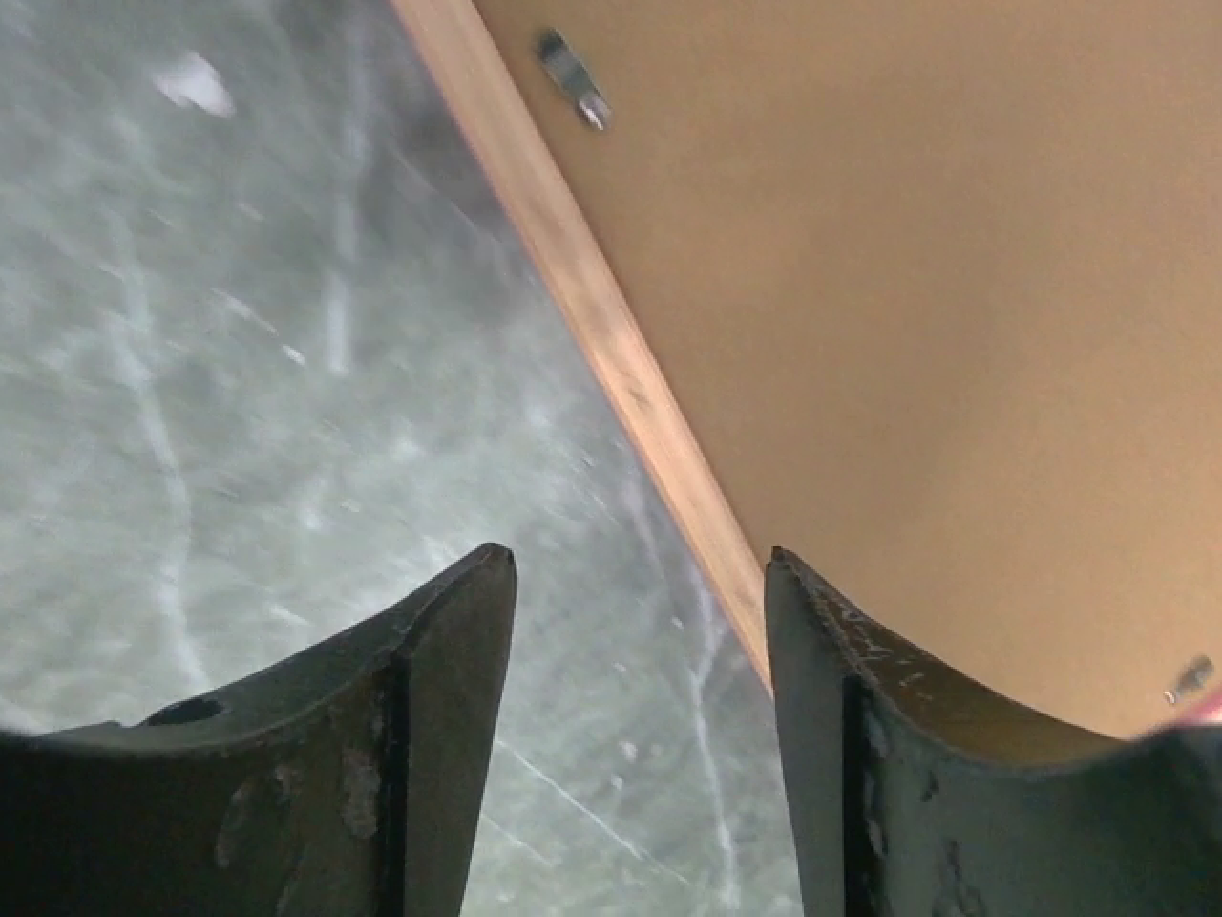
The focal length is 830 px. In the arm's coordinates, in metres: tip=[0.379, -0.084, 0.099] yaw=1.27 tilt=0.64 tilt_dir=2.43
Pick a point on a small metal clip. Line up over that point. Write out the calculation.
Small metal clip: pixel (556, 58)
Going straight down, the gripper lands at: (559, 432)
Gap right in the image ≈ 0.001 m
Gap up in the image ≈ 0.095 m
Image right, in the arm's axes = (cos(yaw), sin(yaw)) = (cos(1.27), sin(1.27)) = (0.296, 0.955)
Image up, in the arm's axes = (-sin(yaw), cos(yaw)) = (-0.955, 0.296)
Move = gap right · image right + gap up · image up = 0.001 · (0.296, 0.955) + 0.095 · (-0.955, 0.296) = (-0.090, 0.029) m
Goal = tip + move = (0.379, -0.084) + (-0.090, 0.029) = (0.289, -0.055) m
Length of the move = √((-0.090)² + 0.029²) = 0.095 m
Lined up before the move (within 0.02 m)? 0.095 ≥ 0.02, so no
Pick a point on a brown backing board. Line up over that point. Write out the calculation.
Brown backing board: pixel (1039, 249)
Going straight down, the gripper lands at: (559, 432)
Gap right in the image ≈ 0.147 m
Gap up in the image ≈ 0.050 m
Image right, in the arm's axes = (cos(yaw), sin(yaw)) = (cos(1.27), sin(1.27)) = (0.296, 0.955)
Image up, in the arm's axes = (-sin(yaw), cos(yaw)) = (-0.955, 0.296)
Move = gap right · image right + gap up · image up = 0.147 · (0.296, 0.955) + 0.050 · (-0.955, 0.296) = (-0.004, 0.155) m
Goal = tip + move = (0.379, -0.084) + (-0.004, 0.155) = (0.375, 0.071) m
Length of the move = √((-0.004)² + 0.155²) = 0.155 m
Lined up before the move (within 0.02 m)? 0.155 ≥ 0.02, so no
